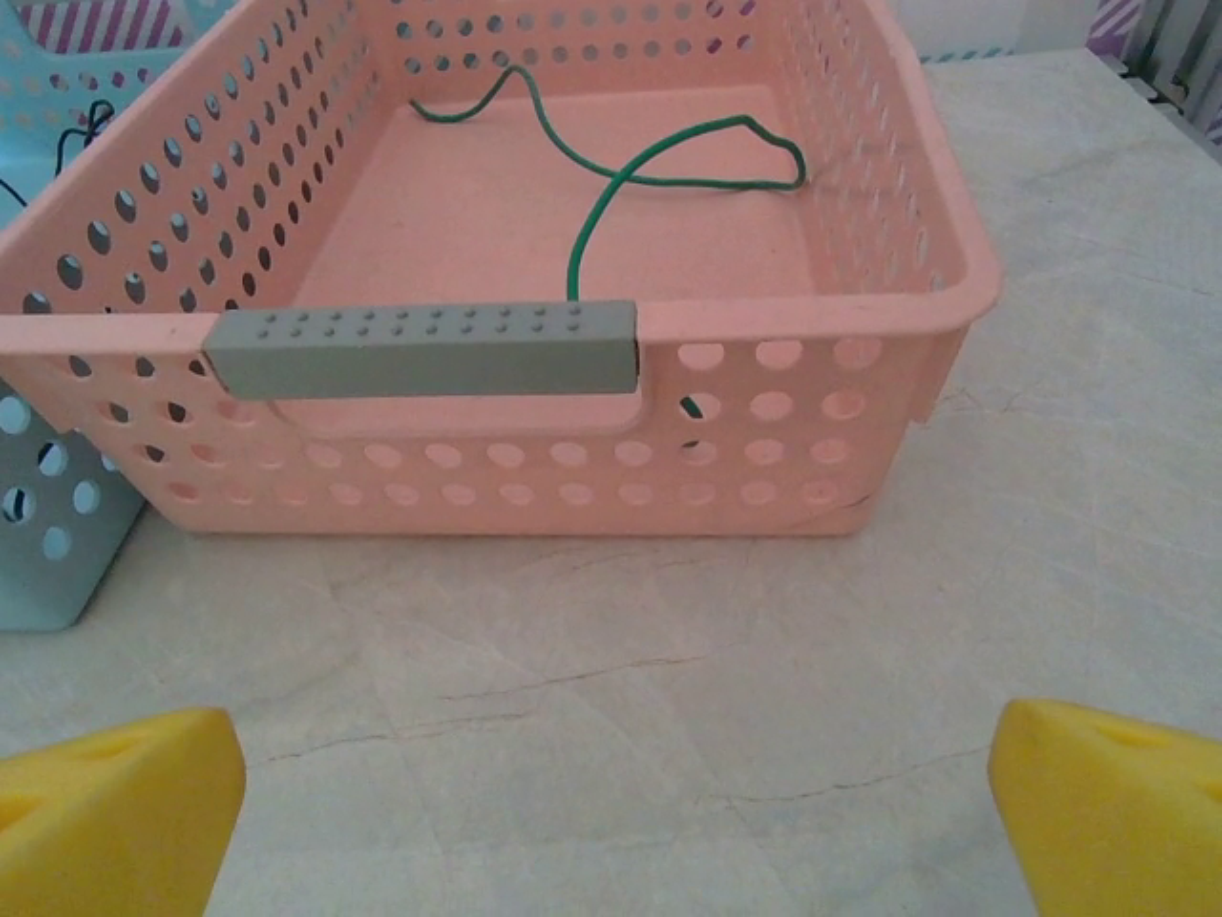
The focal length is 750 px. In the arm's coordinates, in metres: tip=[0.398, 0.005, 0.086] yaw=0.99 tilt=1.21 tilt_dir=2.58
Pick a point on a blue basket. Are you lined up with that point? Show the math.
Blue basket: at (69, 511)
Going straight down, the gripper lands at: (641, 894)
Error right in the picture ≈ -0.142 m
Error up in the picture ≈ 0.084 m
Picture right, in the arm's axes = (cos(yaw), sin(yaw)) = (cos(0.99), sin(0.99)) = (0.549, 0.836)
Picture up, in the arm's axes = (-sin(yaw), cos(yaw)) = (-0.836, 0.549)
Move = error right * picture right + error up * picture up = -0.142 * (0.549, 0.836) + 0.084 * (-0.836, 0.549) = (-0.148, -0.073) m
Goal = tip + move = (0.398, 0.005) + (-0.148, -0.073) = (0.250, -0.068) m
Length of the move = sqrt((-0.148)^2 + (-0.073)^2) = 0.165 m
Lined up (within 0.02 m)? 0.165 >= 0.02, so no
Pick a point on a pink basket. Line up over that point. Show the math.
Pink basket: at (273, 176)
Going straight down, the gripper lands at: (641, 894)
Error right in the picture ≈ -0.125 m
Error up in the picture ≈ 0.227 m
Picture right, in the arm's axes = (cos(yaw), sin(yaw)) = (cos(0.99), sin(0.99)) = (0.549, 0.836)
Picture up, in the arm's axes = (-sin(yaw), cos(yaw)) = (-0.836, 0.549)
Move = error right * picture right + error up * picture up = -0.125 * (0.549, 0.836) + 0.227 * (-0.836, 0.549) = (-0.258, 0.020) m
Goal = tip + move = (0.398, 0.005) + (-0.258, 0.020) = (0.140, 0.025) m
Length of the move = sqrt((-0.258)^2 + 0.020^2) = 0.259 m
Lined up already (within 0.02 m)? 0.259 >= 0.02, so no
